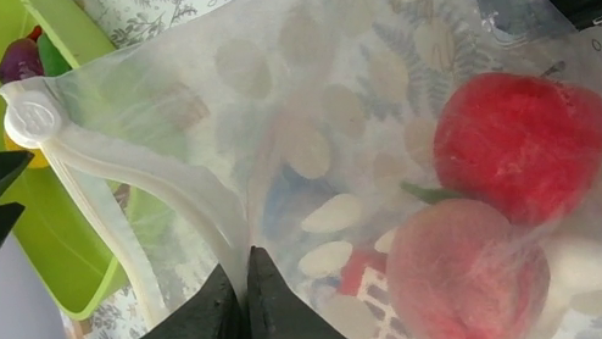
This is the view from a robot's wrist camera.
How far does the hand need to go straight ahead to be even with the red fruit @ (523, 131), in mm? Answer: 93
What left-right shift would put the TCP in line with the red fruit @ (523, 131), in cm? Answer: 12.4 to the right
